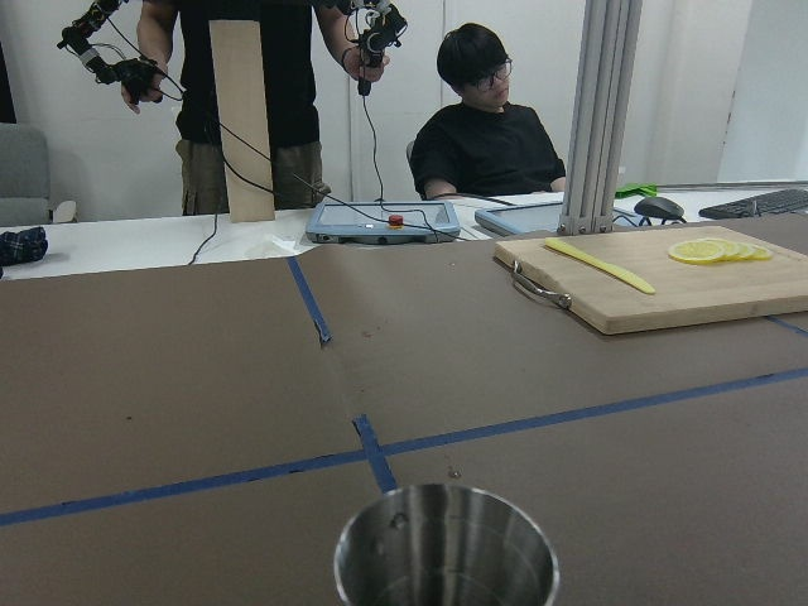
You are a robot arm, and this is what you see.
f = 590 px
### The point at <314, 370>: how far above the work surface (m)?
It's 0.000 meters up.

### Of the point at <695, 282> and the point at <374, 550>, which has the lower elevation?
The point at <695, 282> is lower.

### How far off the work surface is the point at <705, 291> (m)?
Its height is 0.018 meters.

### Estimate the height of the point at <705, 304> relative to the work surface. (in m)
Its height is 0.018 meters.

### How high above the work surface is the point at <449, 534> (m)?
It's 0.105 meters up.

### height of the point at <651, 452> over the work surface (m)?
It's 0.000 meters up.

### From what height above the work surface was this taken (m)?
The camera is at 0.216 meters.

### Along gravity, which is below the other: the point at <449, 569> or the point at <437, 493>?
The point at <449, 569> is lower.

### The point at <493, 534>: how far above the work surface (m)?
Its height is 0.109 meters.

